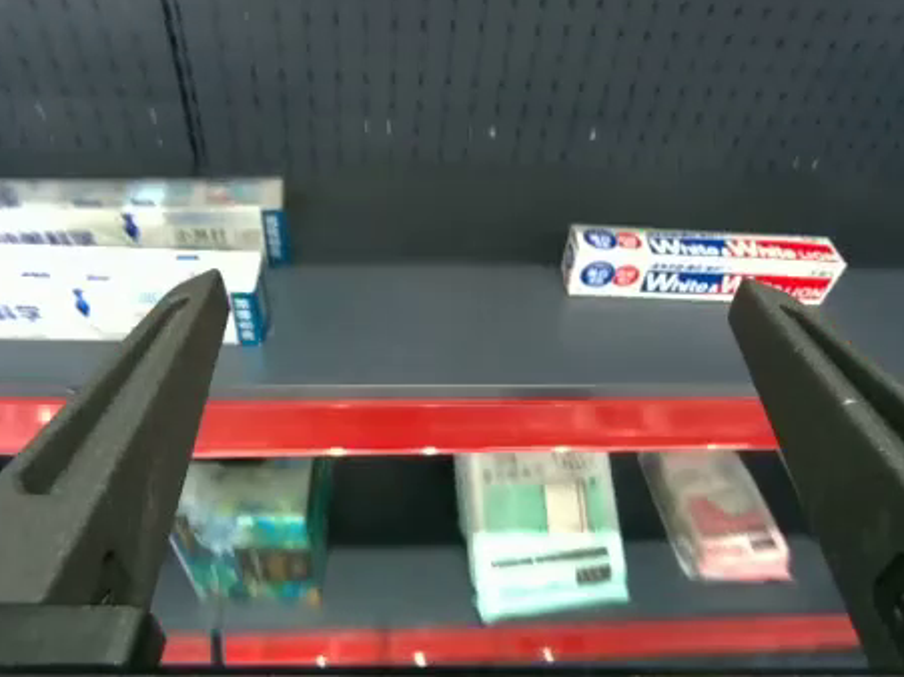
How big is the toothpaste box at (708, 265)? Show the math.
True size: about 19.8 cm
Opposite edges: (564, 259), (840, 272)
Size in the image = sqrt((840 - 564)^2 + (272 - 259)^2) = 276 px
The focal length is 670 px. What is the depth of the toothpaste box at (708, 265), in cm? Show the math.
Distance = focal length * true size / size in the image = 670 * 19.8 / 276 = 48.1 cm
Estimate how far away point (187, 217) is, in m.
0.449
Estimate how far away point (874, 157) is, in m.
0.671
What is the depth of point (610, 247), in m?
0.465
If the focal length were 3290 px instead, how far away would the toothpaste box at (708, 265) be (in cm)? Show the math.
Distance = focal length * true size / size in the image = 3290 * 19.8 / 276 = 236.0 cm
